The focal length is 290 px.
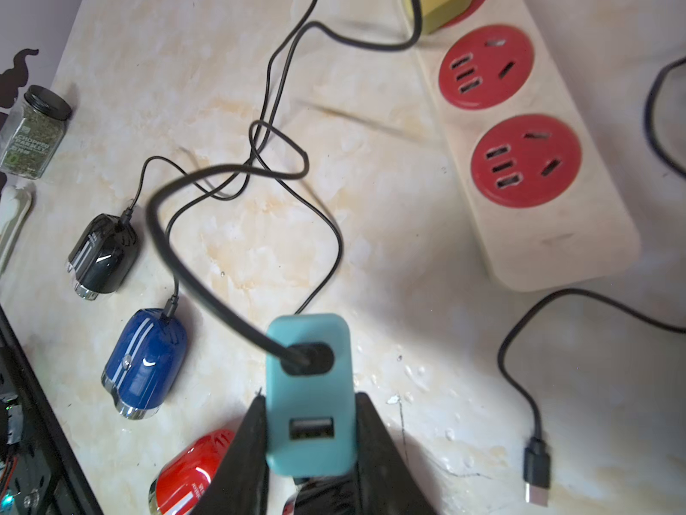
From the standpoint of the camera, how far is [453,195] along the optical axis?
6.45 inches

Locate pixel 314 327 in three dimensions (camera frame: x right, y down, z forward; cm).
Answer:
(-0.9, 2.0, 8.9)

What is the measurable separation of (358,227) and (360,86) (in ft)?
0.291

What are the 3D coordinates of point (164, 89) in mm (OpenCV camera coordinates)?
(-181, -159, 268)

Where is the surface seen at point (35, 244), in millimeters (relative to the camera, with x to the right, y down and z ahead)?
(-404, -15, 336)

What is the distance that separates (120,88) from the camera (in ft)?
0.977

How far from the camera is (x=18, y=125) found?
0.300 meters

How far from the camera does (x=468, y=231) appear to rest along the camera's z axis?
0.523ft

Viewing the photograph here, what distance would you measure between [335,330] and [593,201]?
0.354 feet

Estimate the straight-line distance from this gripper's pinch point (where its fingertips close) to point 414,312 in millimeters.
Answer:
86

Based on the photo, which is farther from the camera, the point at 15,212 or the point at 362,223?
the point at 15,212

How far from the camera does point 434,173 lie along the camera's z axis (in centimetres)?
16.9

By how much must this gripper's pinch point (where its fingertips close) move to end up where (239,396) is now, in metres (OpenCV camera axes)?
(-0.064, 0.043, 0.103)

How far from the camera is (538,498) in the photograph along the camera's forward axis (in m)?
0.139

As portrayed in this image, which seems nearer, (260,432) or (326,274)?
(260,432)

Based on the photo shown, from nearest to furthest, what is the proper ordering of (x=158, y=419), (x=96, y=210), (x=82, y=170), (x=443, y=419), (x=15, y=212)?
(x=443, y=419) < (x=158, y=419) < (x=96, y=210) < (x=82, y=170) < (x=15, y=212)

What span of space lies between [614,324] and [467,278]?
5.7 cm

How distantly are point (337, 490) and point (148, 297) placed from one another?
0.698 ft

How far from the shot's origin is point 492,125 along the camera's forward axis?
13.4 centimetres

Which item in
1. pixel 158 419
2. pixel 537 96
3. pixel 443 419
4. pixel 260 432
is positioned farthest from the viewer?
pixel 158 419

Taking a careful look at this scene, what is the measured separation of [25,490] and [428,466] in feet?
1.323

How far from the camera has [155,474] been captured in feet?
0.725

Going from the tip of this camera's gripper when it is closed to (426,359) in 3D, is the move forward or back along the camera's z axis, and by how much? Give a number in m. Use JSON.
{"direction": "forward", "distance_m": 0.064}

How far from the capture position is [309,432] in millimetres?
83

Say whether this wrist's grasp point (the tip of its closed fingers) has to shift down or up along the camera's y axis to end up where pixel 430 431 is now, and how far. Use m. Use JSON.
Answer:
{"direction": "down", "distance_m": 0.036}

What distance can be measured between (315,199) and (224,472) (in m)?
0.154
